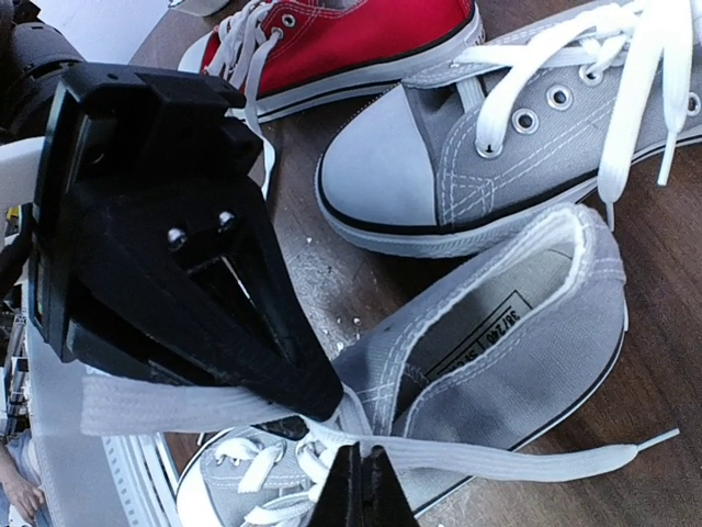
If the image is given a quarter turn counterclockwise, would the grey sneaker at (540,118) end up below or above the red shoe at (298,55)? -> above
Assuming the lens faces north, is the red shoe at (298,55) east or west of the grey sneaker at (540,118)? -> west
